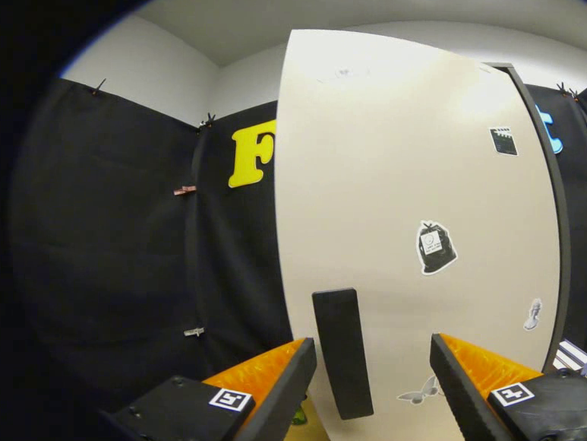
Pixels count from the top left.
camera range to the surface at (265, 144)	0.93 meters
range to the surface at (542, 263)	0.17 meters
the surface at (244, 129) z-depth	0.99 meters
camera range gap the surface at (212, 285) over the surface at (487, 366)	0.85 meters
